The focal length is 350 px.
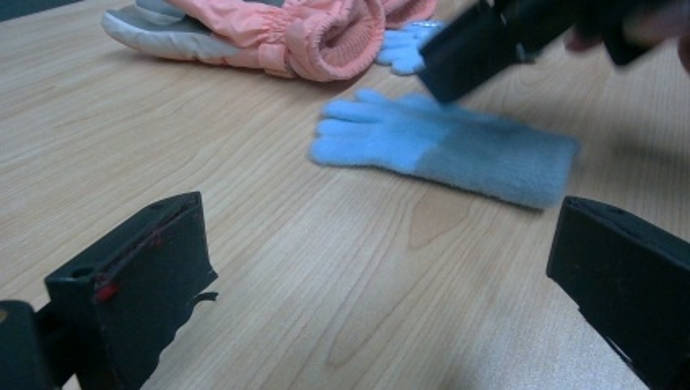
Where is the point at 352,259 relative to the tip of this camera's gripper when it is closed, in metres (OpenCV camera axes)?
(-0.007, 0.020, 0.034)

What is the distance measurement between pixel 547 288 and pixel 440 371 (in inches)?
2.22

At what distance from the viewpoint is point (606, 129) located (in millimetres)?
211

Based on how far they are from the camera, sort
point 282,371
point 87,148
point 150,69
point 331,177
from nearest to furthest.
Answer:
point 282,371 → point 331,177 → point 87,148 → point 150,69

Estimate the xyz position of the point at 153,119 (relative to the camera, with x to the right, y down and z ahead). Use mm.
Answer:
(-120, -48, 223)

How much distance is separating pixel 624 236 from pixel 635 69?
275mm

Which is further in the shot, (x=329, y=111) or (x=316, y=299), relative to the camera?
(x=329, y=111)

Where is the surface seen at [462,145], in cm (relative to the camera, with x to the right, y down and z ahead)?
(6.1, -2.5, 17.9)

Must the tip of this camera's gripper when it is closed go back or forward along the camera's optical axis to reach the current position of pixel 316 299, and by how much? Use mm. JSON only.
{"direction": "forward", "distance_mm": 21}

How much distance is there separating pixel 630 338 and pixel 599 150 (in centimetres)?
16.4

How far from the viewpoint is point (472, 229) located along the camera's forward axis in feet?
0.514

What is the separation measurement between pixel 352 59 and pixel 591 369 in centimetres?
21.3

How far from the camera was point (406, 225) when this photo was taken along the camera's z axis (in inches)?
6.26

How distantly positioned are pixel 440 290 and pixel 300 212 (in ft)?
0.232

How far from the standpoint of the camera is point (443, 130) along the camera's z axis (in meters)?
0.188

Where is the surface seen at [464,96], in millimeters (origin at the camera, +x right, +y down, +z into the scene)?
(57, -46, 164)

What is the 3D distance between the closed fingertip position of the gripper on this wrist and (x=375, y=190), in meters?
0.063

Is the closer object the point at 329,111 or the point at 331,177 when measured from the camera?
the point at 331,177

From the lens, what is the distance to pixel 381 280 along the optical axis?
13.9 cm

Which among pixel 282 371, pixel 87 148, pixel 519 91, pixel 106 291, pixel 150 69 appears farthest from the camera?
pixel 150 69

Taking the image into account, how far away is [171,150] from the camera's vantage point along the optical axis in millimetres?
200

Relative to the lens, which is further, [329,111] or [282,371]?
[329,111]

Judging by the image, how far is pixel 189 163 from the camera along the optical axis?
0.192m

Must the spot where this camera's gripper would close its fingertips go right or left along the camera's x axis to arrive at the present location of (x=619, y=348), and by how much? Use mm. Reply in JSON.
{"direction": "right", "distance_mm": 46}

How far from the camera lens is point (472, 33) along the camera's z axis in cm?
14.7

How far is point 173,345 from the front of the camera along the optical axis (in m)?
0.121

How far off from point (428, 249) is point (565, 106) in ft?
0.516
